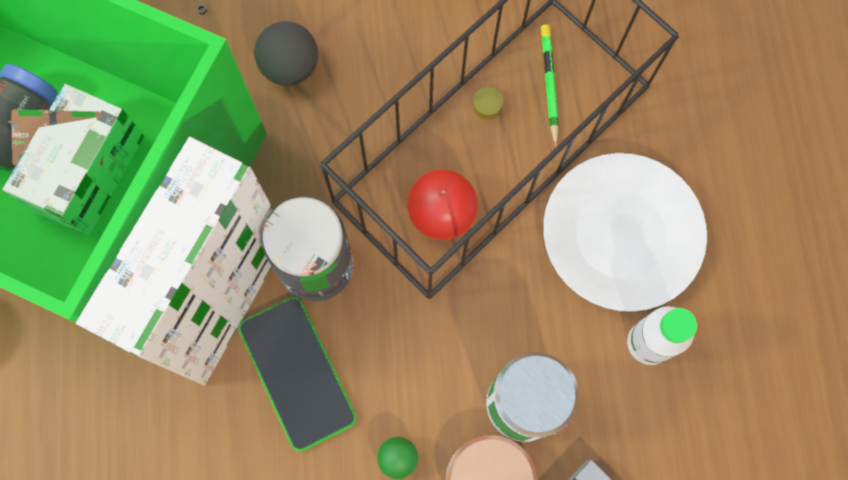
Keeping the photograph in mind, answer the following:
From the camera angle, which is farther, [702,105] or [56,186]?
[702,105]

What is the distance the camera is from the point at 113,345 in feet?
3.055

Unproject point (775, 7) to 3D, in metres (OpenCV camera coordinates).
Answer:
(0.389, -0.258, 1.029)

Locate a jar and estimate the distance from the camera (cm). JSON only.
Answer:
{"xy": [19, 97], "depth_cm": 92.9}

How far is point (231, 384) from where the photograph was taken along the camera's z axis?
36.31 inches

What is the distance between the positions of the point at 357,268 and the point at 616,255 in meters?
0.266

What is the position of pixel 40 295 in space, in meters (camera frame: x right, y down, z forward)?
(-0.297, 0.043, 0.720)

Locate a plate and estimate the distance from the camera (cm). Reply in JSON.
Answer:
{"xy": [625, 232], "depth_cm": 96.0}

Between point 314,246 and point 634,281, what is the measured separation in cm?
33.5

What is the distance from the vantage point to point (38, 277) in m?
0.945

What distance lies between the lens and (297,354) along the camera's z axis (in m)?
0.922

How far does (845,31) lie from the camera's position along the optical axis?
1.023 meters

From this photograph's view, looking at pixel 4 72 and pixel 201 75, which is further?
pixel 4 72

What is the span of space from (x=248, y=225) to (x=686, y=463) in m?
0.479

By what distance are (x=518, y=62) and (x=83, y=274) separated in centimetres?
51.6

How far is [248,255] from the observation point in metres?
0.853

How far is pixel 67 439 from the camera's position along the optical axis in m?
0.908

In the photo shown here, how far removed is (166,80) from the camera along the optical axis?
930 mm
